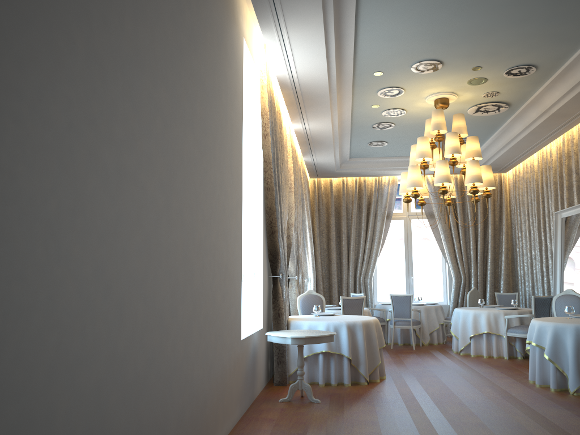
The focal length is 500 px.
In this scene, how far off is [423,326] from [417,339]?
1.11 feet

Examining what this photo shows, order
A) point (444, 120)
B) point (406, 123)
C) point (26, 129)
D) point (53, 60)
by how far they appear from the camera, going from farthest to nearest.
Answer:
point (406, 123) > point (444, 120) > point (53, 60) > point (26, 129)

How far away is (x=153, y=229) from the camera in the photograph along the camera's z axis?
2.83 meters

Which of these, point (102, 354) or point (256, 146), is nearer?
point (102, 354)

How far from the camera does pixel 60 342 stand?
188 cm

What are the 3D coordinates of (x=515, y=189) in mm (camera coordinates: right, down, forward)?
(5521, -688, 12318)

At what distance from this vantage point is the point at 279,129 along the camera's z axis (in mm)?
7436

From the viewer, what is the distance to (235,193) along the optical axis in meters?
5.02

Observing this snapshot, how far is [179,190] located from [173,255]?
439 mm

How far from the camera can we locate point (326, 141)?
972 centimetres

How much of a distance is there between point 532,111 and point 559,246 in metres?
2.54

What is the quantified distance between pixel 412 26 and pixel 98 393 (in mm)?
5284

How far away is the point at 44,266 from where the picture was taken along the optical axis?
1.79 metres

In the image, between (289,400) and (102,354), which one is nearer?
(102,354)

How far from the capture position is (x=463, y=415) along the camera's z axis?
5.10 m

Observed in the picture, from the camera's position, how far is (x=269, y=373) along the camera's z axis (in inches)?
277

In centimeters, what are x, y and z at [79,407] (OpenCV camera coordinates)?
(-84, 76, 201)

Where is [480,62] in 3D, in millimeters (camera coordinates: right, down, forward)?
(2598, -2120, 6848)

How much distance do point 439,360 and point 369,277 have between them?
4019 millimetres

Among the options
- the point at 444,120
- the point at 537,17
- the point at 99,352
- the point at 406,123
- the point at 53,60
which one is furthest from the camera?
the point at 406,123

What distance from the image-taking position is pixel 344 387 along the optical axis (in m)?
6.52

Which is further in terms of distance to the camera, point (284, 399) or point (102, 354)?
point (284, 399)

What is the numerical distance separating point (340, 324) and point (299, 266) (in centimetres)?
289
